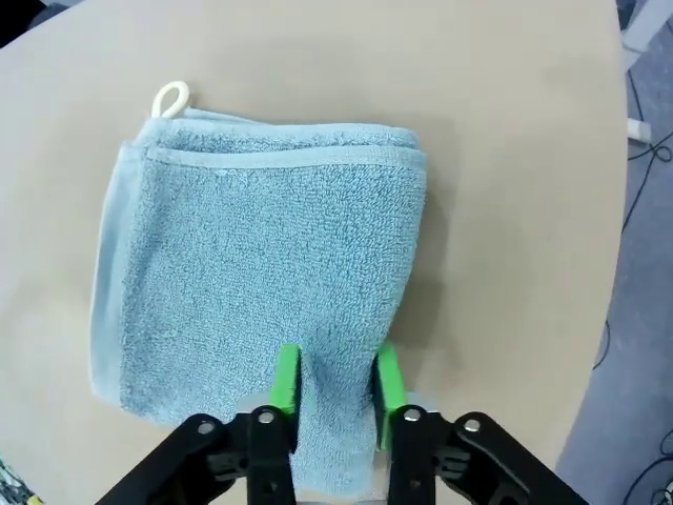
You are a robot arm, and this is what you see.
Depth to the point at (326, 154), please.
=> 14.5 cm
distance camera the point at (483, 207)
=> 16.9 cm
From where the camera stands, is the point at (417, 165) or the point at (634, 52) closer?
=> The point at (417, 165)
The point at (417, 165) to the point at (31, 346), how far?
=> 37.8 cm
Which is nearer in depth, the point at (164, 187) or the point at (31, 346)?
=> The point at (164, 187)
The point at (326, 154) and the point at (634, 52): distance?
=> 70.9 cm
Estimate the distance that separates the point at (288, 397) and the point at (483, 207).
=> 12.1 cm
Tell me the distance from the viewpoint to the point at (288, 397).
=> 11.3 cm
